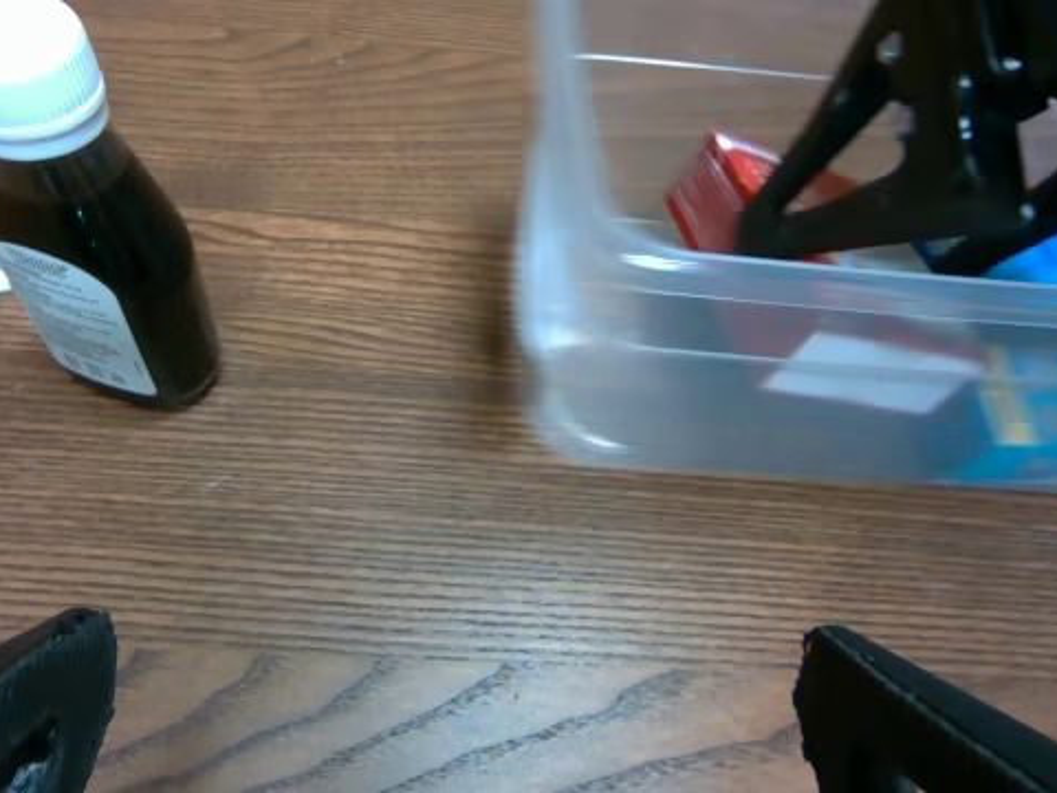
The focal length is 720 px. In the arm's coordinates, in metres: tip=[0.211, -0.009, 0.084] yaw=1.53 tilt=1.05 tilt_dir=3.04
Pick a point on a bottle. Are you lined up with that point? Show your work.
Bottle: pixel (86, 232)
Where the gripper would land, going straight down: (407, 755)
Offset right in the picture ≈ -0.083 m
Offset up in the picture ≈ 0.097 m
Picture right, in the arm's axes = (cos(yaw), sin(yaw)) = (cos(1.53), sin(1.53)) = (0.041, 0.999)
Picture up, in the arm's axes = (-sin(yaw), cos(yaw)) = (-0.999, 0.041)
Move = offset right × picture right + offset up × picture up = -0.083 × (0.041, 0.999) + 0.097 × (-0.999, 0.041) = (-0.100, -0.079) m
New position = tip + move = (0.211, -0.009) + (-0.100, -0.079) = (0.111, -0.088) m
Distance to move = √((-0.100)² + (-0.079)²) = 0.127 m
Lined up (within 0.02 m)? 0.127 ≥ 0.02, so no
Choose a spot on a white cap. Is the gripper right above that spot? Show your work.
White cap: pixel (7, 53)
Where the gripper would land, going straight down: (407, 755)
Offset right in the picture ≈ -0.088 m
Offset up in the picture ≈ 0.104 m
Picture right, in the arm's axes = (cos(yaw), sin(yaw)) = (cos(1.53), sin(1.53)) = (0.041, 0.999)
Picture up, in the arm's axes = (-sin(yaw), cos(yaw)) = (-0.999, 0.041)
Move = offset right × picture right + offset up × picture up = -0.088 × (0.041, 0.999) + 0.104 × (-0.999, 0.041) = (-0.108, -0.084) m
New position = tip + move = (0.211, -0.009) + (-0.108, -0.084) = (0.103, -0.093) m
Distance to move = √((-0.108)² + (-0.084)²) = 0.137 m
Lined up (within 0.02 m)? 0.137 ≥ 0.02, so no
